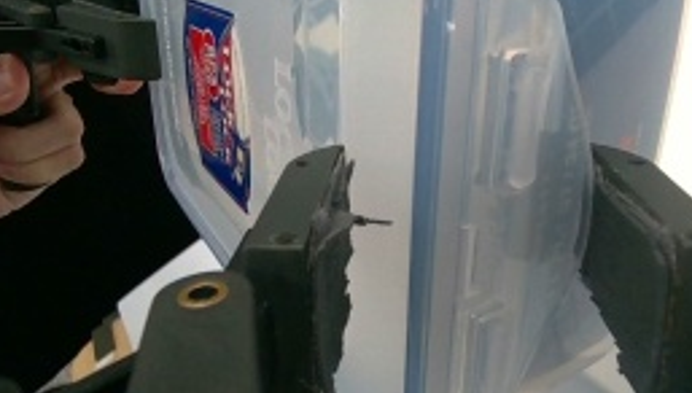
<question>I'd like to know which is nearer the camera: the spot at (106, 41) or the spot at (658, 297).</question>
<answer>spot at (658, 297)</answer>
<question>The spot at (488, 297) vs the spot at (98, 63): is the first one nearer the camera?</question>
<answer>Yes.</answer>
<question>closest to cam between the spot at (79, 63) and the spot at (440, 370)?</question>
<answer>spot at (440, 370)</answer>
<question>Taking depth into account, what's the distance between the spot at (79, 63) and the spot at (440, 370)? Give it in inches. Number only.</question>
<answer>7.8</answer>
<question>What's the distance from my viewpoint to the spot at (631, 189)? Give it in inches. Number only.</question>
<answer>3.2</answer>
